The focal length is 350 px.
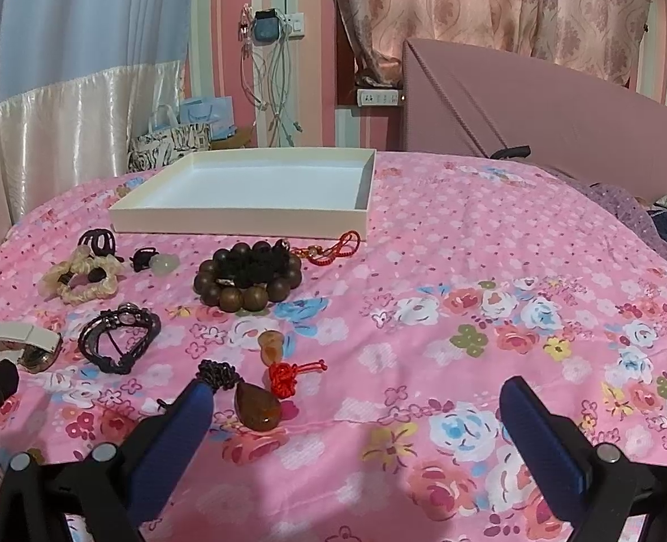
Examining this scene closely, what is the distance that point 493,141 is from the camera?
1.08 metres

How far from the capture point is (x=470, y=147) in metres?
1.09

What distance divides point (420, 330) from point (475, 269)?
0.327 ft

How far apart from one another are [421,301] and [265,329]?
0.398ft

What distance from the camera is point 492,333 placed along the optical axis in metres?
0.23

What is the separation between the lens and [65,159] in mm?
577

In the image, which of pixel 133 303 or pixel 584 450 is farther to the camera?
pixel 133 303

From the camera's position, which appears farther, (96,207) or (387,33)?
(387,33)

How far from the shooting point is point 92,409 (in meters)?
0.17

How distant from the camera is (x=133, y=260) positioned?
315 mm

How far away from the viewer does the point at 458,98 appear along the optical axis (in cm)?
102.7

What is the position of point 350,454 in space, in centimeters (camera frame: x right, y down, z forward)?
(0.8, 9.5, 16.3)

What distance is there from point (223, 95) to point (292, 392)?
1.23 meters

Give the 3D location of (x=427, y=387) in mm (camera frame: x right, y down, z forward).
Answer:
(56, 71, 197)

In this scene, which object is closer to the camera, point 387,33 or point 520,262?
point 520,262

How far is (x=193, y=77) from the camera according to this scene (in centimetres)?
106.9

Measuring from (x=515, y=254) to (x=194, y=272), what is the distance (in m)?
0.32

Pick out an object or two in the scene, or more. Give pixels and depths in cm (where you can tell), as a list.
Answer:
- pink headboard [551,120]: 104.7 cm
- white strap [22,344]
- brown bead bracelet [246,276]
- cream scrunchie [81,276]
- black cord bracelet [118,335]
- red knot [284,380]: 19.7 cm
